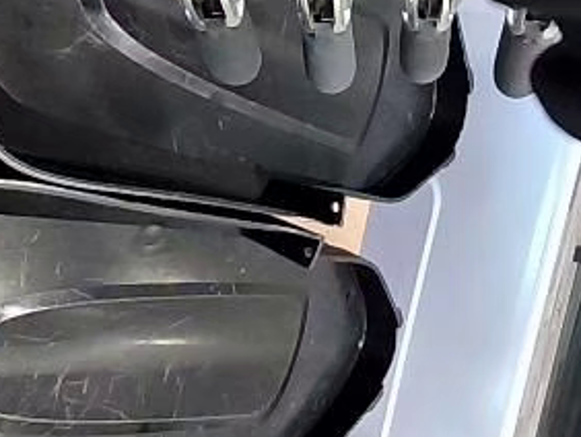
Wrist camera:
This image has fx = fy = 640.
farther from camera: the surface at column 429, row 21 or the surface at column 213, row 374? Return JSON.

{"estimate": "surface at column 213, row 374"}

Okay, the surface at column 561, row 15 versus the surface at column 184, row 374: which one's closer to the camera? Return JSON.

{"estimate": "surface at column 561, row 15"}

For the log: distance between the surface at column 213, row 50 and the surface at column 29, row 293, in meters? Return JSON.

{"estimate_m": 0.134}

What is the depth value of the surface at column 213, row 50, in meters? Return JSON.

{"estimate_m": 0.179}

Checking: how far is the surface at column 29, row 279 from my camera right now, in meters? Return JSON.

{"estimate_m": 0.258}

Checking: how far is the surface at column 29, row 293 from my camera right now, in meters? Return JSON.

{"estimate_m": 0.260}

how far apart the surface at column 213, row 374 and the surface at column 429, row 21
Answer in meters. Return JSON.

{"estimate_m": 0.226}

